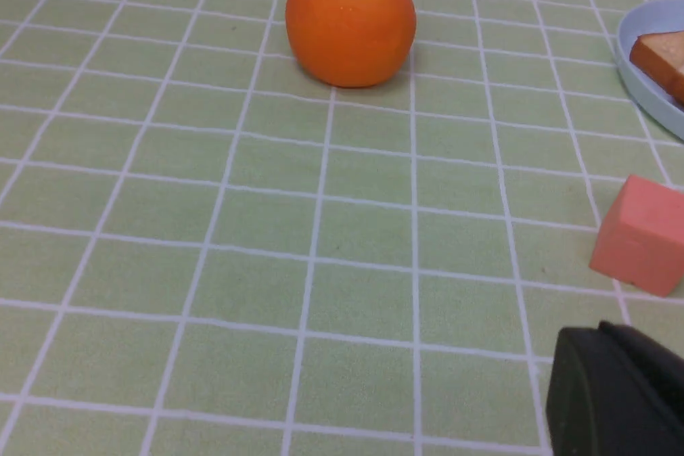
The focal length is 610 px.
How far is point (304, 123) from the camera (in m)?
0.335
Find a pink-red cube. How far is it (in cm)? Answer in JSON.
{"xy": [649, 235], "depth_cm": 25.8}
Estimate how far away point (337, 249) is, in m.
0.274
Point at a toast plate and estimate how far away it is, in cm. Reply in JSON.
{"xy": [649, 97], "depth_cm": 36.7}
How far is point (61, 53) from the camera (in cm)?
35.4
